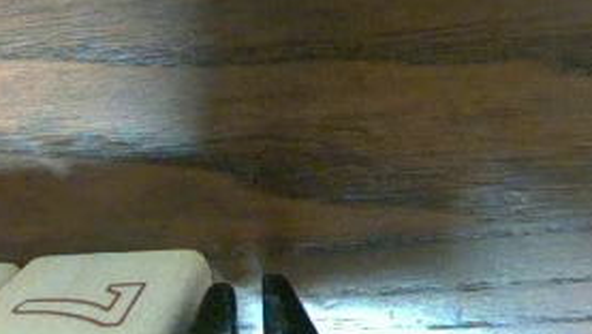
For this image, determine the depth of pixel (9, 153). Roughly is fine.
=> 4 in
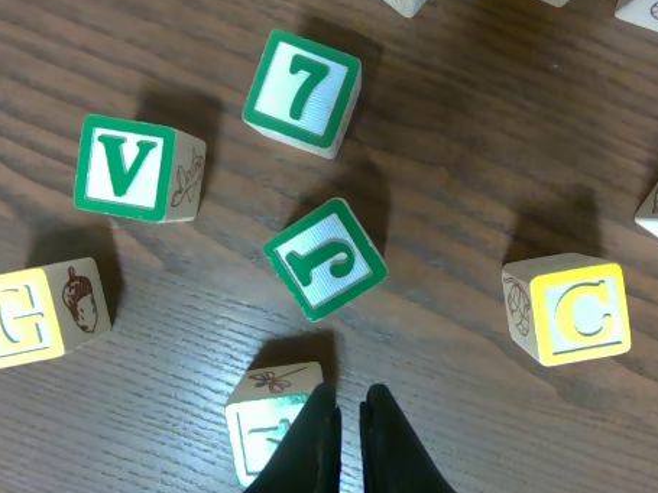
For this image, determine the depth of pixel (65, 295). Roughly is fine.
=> 6 in
